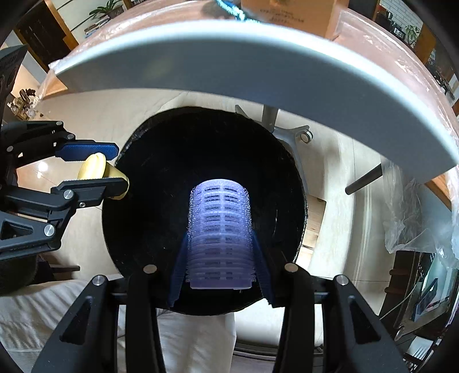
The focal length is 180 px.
In reality, the roller at (220, 229) is 4.1cm wide.
The gold lid at (91, 169) and the roller at (220, 229) are 10.2cm apart.
Looking through the camera, the roller at (220, 229) is about 10.3cm away.
